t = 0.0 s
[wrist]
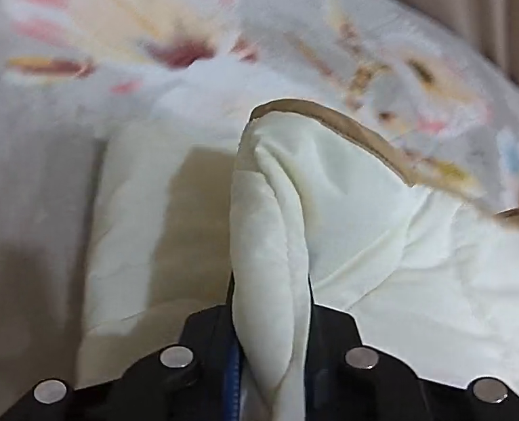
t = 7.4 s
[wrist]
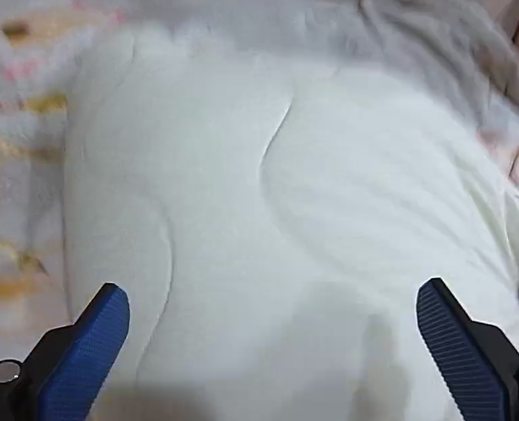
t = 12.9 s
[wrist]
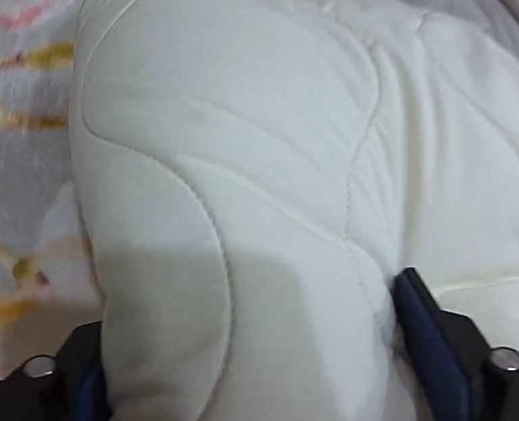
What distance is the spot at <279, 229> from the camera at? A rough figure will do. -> In camera coordinates, the spot at <279, 229> has a depth of 99 millimetres.
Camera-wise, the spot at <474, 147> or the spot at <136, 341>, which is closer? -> In the comparison between the spot at <474, 147> and the spot at <136, 341>, the closer to the camera is the spot at <136, 341>.
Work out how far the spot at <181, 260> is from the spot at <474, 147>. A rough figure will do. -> The spot at <474, 147> lies at a distance from the spot at <181, 260> of about 119 millimetres.
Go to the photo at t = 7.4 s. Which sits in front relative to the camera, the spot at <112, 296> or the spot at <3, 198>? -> Between the spot at <3, 198> and the spot at <112, 296>, the nearer to the camera turns out to be the spot at <112, 296>.
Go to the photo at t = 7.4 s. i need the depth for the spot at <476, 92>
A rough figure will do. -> The range from the camera to the spot at <476, 92> is 570 millimetres.
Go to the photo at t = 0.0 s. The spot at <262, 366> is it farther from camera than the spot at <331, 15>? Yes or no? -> No.
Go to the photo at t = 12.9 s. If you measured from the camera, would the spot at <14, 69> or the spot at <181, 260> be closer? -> In the comparison between the spot at <14, 69> and the spot at <181, 260>, the closer to the camera is the spot at <181, 260>.
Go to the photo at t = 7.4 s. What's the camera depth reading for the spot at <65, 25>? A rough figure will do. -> The z-distance from the camera to the spot at <65, 25> is 386 millimetres.
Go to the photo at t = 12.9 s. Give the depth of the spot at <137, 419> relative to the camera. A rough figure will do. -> Seen from the camera, the spot at <137, 419> lies at a depth of 82 millimetres.
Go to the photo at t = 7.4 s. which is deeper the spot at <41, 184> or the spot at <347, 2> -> Between the spot at <41, 184> and the spot at <347, 2>, the object deeper in the scene is the spot at <347, 2>.
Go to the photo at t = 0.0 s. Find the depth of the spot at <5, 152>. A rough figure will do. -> In camera coordinates, the spot at <5, 152> has a depth of 177 millimetres.
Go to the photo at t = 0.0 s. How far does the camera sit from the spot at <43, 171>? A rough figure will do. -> The spot at <43, 171> is at a depth of 184 millimetres.
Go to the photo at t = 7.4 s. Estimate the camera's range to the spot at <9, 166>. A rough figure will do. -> The range from the camera to the spot at <9, 166> is 287 millimetres.
